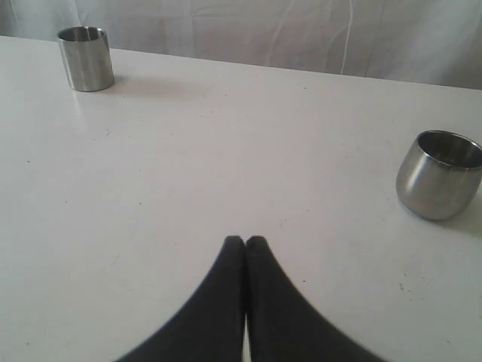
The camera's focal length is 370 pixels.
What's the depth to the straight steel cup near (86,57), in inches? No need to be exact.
22 inches
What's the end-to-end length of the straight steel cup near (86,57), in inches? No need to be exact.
4 inches
